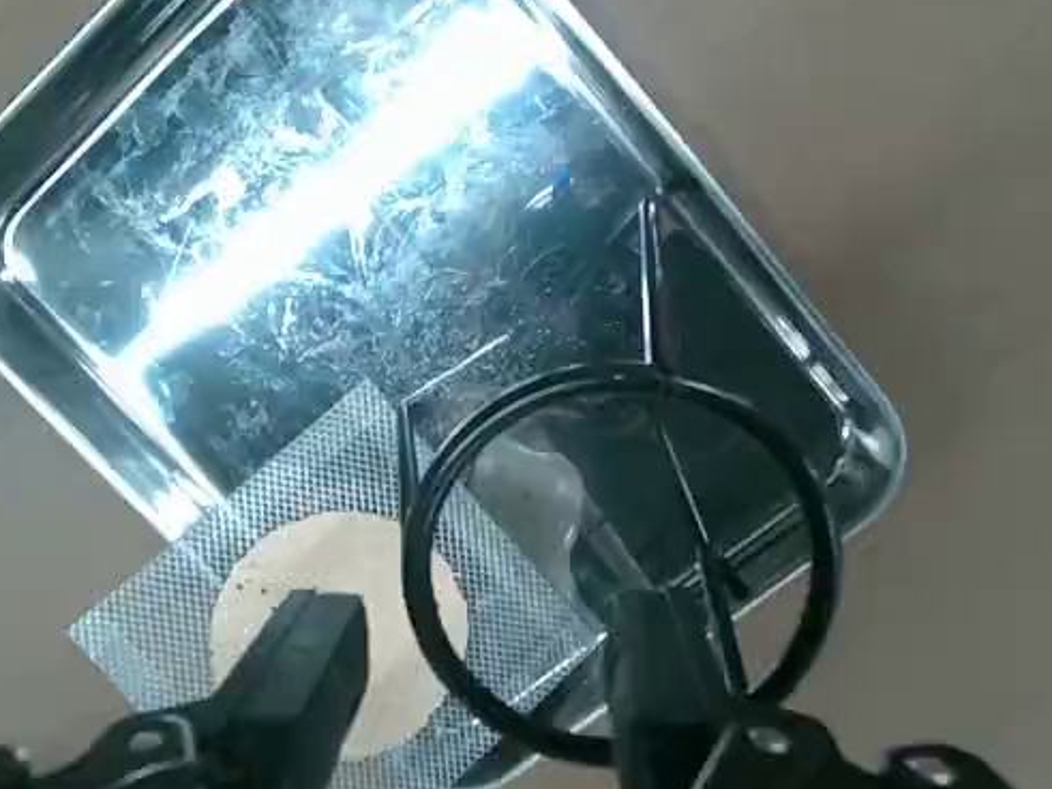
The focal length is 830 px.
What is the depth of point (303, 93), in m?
0.26
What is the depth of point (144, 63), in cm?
25.3
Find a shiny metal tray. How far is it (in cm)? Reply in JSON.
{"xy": [337, 155], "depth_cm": 25.8}
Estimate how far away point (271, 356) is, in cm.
27.3
